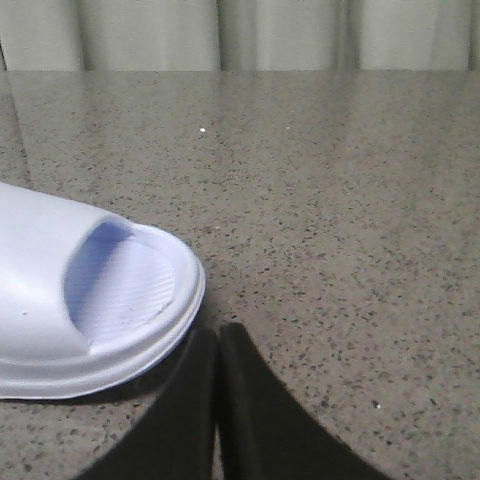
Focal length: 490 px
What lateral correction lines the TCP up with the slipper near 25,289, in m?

0.067 m left

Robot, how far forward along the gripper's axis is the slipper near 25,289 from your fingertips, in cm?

5.4 cm

